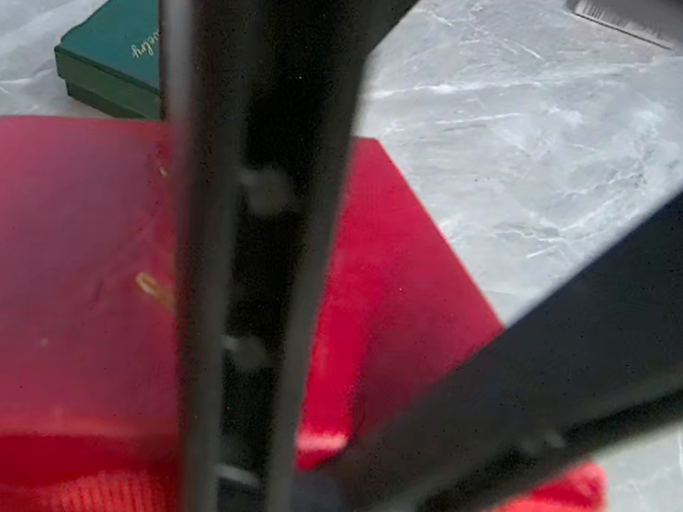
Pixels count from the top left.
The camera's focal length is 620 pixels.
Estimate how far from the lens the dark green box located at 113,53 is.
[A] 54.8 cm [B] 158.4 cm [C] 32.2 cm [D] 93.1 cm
C
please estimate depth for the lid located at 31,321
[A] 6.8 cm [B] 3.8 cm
A
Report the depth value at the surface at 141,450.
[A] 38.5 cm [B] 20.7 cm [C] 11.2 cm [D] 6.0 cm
D
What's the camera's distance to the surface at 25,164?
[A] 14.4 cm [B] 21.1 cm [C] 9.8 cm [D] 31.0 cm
C
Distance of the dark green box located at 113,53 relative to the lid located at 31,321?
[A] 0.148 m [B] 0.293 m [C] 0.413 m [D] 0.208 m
B
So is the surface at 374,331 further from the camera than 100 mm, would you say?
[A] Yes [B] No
B
